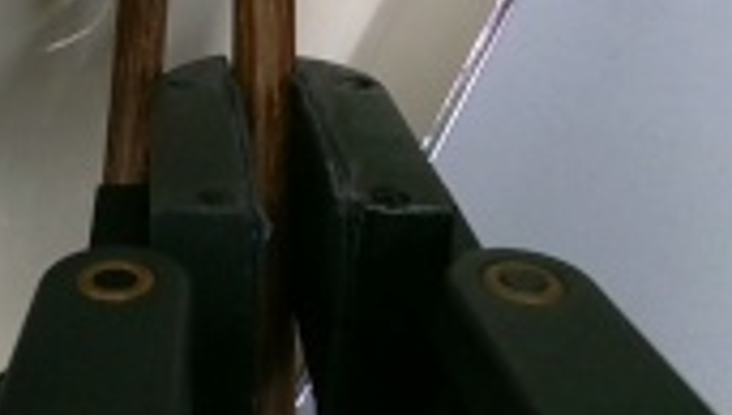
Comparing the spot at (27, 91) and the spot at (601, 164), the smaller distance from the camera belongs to the spot at (27, 91).
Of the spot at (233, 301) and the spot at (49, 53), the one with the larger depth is the spot at (49, 53).
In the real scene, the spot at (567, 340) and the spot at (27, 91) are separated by 7 cm, point to point.
